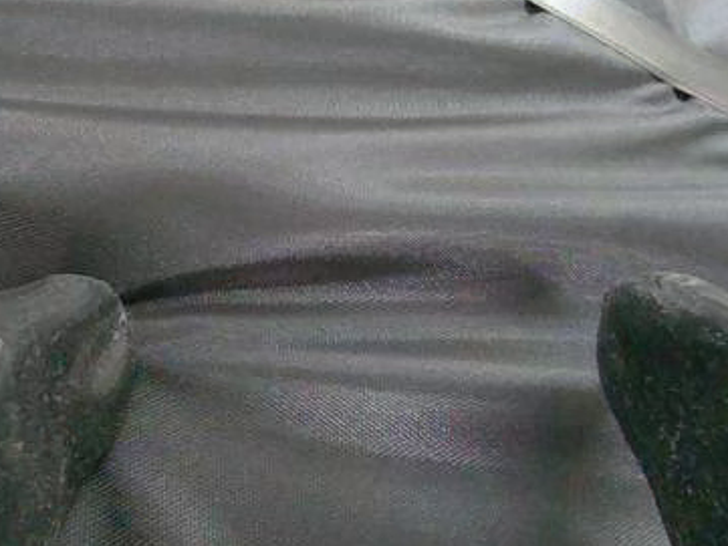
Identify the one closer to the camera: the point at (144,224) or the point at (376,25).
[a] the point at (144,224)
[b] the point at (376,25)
a

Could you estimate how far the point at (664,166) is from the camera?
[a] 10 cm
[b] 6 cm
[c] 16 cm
c

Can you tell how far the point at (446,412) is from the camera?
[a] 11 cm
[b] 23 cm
a

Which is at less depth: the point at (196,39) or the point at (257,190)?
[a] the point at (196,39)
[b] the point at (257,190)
b

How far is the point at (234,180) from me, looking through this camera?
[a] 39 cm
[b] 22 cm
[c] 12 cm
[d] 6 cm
c

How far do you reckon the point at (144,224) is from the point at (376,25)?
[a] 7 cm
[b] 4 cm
a

